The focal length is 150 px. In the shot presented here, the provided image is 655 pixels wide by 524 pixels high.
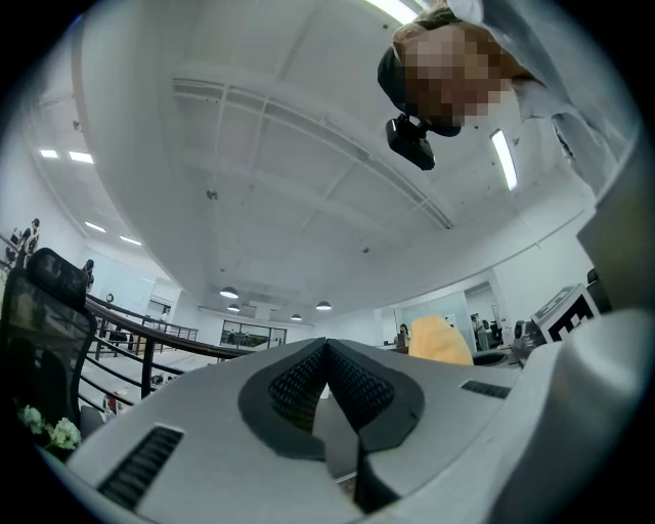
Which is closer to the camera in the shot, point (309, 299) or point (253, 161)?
point (253, 161)

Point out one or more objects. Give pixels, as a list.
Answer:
- cloth [442,340]

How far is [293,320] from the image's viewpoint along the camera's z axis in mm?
8430

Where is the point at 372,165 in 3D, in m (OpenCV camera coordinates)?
(0.710, -1.576, 2.202)

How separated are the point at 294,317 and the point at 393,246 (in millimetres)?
6226

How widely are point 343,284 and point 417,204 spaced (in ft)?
15.172

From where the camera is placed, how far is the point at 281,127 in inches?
70.66

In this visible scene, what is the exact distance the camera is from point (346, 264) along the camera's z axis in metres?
5.331

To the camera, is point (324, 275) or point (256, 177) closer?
point (256, 177)

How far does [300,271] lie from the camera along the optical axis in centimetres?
574.6

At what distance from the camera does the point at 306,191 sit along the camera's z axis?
9.423 feet

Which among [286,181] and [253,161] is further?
[286,181]

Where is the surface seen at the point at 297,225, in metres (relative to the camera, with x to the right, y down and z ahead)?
(-0.771, -0.943, 3.801)

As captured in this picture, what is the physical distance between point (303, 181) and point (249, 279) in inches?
206.90

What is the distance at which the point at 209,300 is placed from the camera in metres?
6.907

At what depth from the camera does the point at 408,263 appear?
4.175 metres

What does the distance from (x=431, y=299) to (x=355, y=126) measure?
18.218ft

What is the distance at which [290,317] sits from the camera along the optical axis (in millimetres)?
8501
